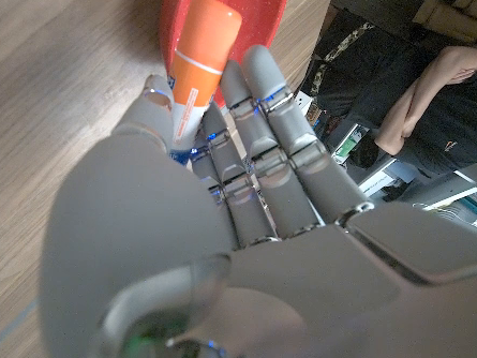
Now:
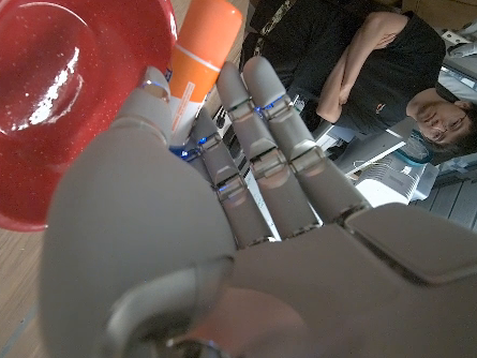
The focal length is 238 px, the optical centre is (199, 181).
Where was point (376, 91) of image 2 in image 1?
[447, 128]
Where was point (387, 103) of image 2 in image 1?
[459, 141]
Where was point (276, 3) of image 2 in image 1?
[343, 33]
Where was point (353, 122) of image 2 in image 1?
[416, 158]
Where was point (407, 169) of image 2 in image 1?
out of view
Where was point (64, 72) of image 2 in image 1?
hidden
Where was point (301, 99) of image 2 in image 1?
[359, 129]
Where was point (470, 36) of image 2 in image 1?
out of view
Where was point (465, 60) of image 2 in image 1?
out of view
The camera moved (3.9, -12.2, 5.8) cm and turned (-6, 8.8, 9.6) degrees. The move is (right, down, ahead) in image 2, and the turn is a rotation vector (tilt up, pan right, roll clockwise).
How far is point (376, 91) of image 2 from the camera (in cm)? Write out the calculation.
Same point in image 1: (447, 128)
Lens distortion: small, but non-square pixels can throw off triangulation
Depth: about 117.4 cm
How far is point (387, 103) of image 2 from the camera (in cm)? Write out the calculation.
Same point in image 1: (459, 141)
Lens distortion: small, but non-square pixels can throw off triangulation
Depth: about 118.3 cm
